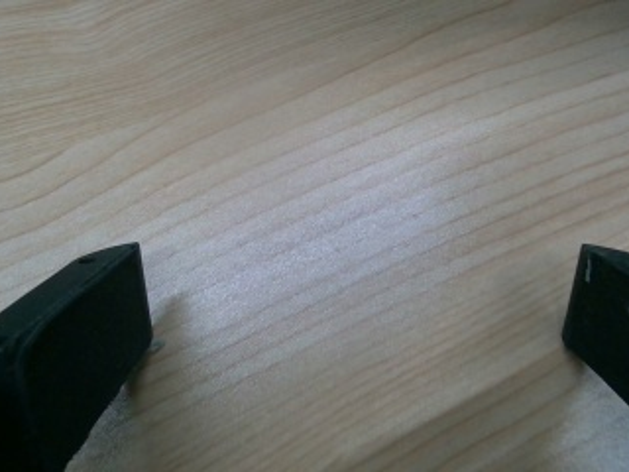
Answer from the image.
the surface at 50,183 distance to camera (mm)	114
distance between the surface at 543,264 and the surface at 44,58 (mm)	159
distance from camera to the surface at 543,264 (mm)	104
depth to the surface at 83,299 (mm)	66
